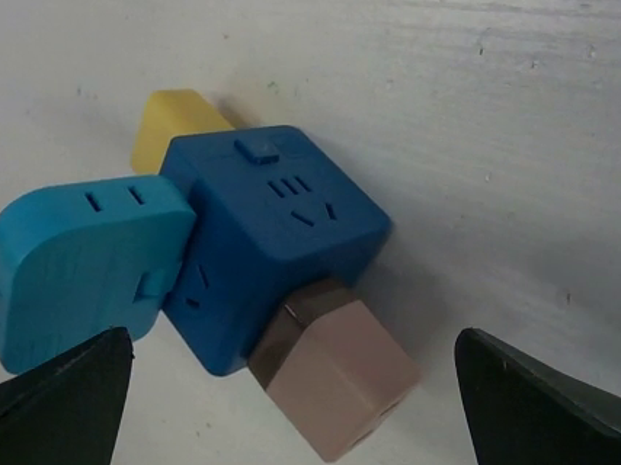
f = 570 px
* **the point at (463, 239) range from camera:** 0.184 meters
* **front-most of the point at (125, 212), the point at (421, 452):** the point at (125, 212)
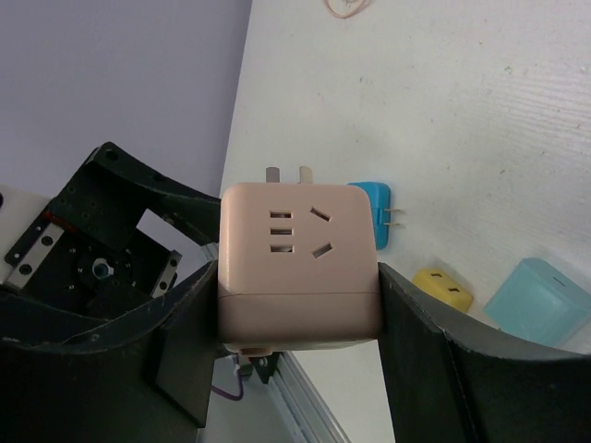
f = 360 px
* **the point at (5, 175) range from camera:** 0.585 meters
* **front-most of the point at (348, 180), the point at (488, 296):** the point at (488, 296)
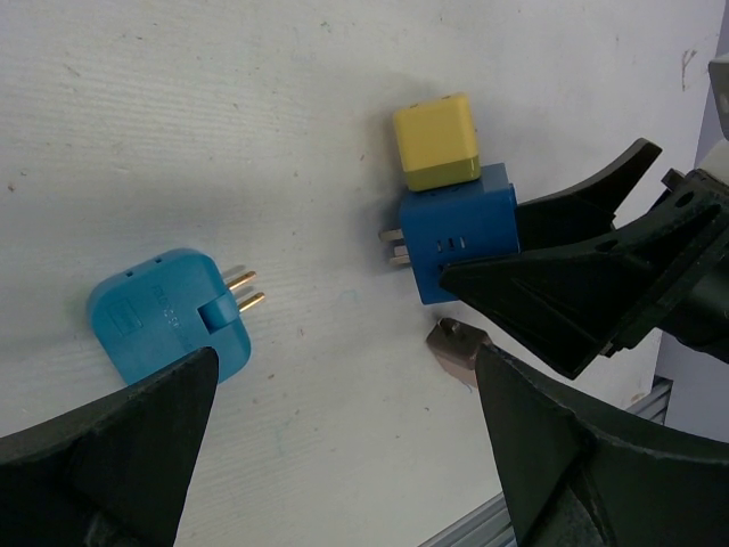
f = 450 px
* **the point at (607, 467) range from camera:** 0.069 meters
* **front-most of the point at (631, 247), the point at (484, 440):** the point at (631, 247)
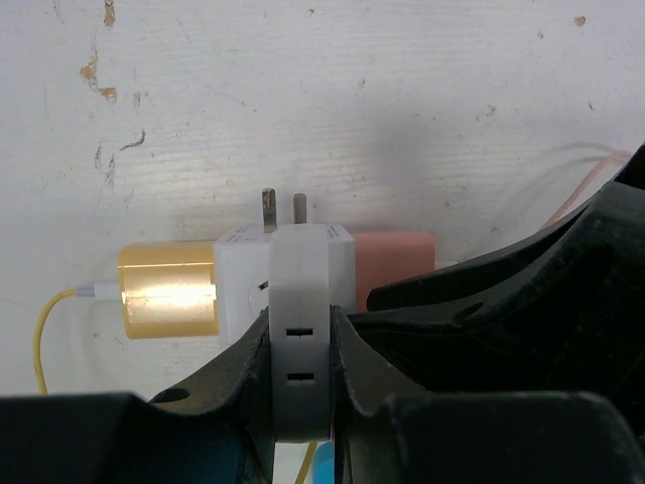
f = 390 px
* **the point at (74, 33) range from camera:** 0.200 meters
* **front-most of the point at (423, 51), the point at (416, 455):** the point at (416, 455)
